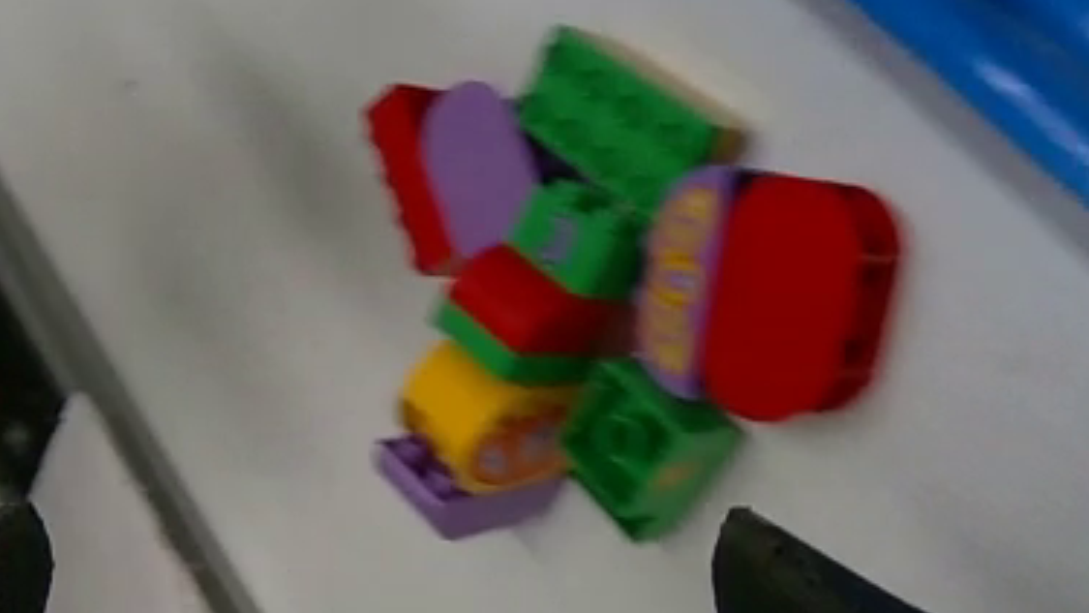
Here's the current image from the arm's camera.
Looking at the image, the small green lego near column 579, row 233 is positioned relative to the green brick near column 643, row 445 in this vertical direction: up.
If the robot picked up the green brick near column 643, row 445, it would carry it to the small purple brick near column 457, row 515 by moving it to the left in the frame.
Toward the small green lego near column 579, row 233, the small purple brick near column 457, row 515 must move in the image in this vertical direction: up.
